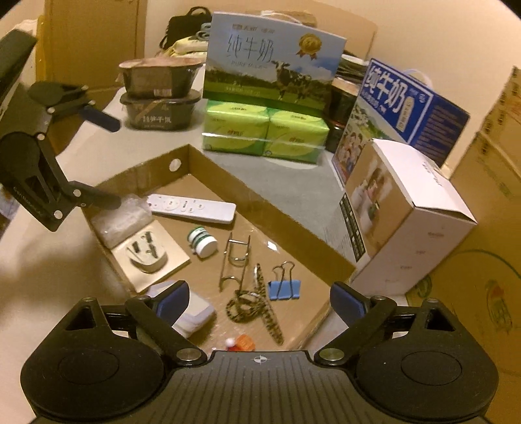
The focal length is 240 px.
Input: Suppose the picture is reflected across a vertical line. Would the white plug then sit to the left or right of the leopard-print hair clip seen at (260, 306)?
Output: right
Input: If one sentence says the white plug is not left of centre and another says the white plug is not right of centre, which sentence is correct, the first or the second?
Output: the second
